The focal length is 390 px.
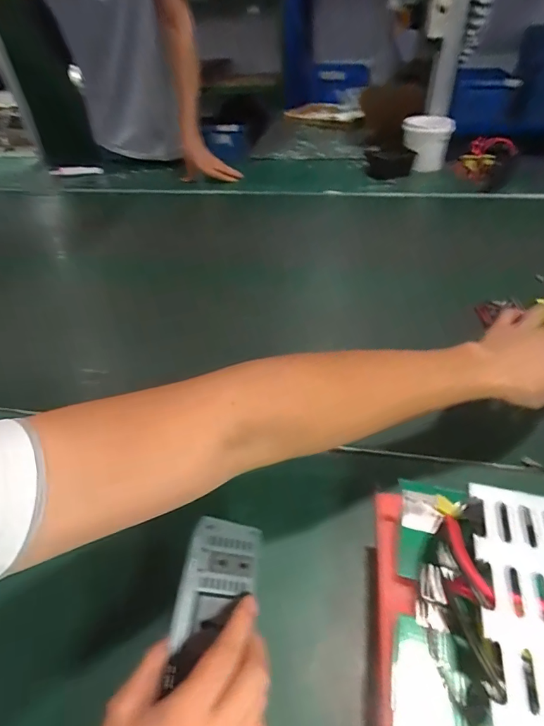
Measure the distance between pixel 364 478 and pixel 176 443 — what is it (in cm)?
25.1

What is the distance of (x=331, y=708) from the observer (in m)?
0.32

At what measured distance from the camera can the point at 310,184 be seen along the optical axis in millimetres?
1156

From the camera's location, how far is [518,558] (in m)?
0.25

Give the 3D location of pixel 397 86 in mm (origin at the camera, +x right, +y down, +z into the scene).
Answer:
(405, -892, 1250)

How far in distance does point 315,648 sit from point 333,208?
0.89 meters

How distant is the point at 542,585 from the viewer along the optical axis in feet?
0.79

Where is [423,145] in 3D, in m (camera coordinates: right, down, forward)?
(0.422, -0.607, 1.081)

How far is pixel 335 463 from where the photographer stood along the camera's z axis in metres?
0.43

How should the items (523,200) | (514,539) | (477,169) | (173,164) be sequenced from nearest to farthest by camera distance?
1. (514,539)
2. (523,200)
3. (477,169)
4. (173,164)

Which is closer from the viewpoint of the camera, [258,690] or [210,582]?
[258,690]

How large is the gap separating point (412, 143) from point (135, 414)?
1.16m

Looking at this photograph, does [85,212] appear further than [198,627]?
Yes

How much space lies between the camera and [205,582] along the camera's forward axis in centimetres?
30.7

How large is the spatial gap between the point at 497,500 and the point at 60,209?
3.967 feet

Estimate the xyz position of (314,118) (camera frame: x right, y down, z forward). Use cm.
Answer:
(17.4, -98.7, 156.8)

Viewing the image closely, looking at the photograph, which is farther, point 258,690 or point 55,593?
point 55,593

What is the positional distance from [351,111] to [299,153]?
20.60 inches

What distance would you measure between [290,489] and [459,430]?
0.22 metres

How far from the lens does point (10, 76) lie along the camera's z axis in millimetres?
1241

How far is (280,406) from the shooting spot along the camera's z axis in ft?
0.88

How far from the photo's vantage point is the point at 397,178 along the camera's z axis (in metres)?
1.10

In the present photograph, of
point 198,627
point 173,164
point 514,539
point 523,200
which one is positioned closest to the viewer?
point 514,539
